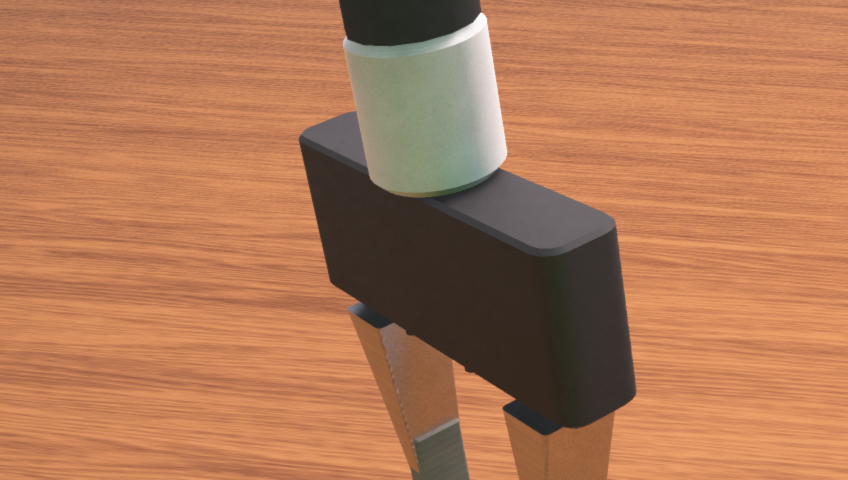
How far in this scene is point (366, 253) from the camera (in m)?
0.484

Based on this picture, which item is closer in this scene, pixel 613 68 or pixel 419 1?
pixel 419 1

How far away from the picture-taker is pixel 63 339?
1.377m

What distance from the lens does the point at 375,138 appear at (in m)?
0.431

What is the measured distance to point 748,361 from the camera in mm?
1342

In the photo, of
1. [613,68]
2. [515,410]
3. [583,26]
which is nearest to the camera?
[515,410]

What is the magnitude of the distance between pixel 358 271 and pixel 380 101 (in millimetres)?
89

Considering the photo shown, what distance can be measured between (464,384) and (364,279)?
82.1 cm

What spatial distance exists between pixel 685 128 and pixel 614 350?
1.497m

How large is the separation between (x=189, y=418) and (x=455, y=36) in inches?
34.96

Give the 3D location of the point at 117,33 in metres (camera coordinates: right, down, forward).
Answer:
(-0.462, -0.311, 2.233)

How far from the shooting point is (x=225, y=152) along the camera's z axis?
5.901 feet

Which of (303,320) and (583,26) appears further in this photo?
(583,26)

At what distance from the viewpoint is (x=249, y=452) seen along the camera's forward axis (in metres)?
1.207

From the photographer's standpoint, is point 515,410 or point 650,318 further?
point 650,318

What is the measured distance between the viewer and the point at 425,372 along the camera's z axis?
51.6cm

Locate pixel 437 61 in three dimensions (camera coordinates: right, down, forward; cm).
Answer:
(0.4, -5.0, 41.4)

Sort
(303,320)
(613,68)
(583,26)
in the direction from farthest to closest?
(583,26) → (613,68) → (303,320)

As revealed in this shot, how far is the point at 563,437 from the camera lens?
0.432 meters

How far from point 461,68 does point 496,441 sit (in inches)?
32.83

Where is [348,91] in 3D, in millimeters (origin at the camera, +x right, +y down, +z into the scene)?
(-102, -200, 1998)

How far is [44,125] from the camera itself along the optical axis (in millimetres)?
1881

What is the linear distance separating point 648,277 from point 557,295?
111.4cm
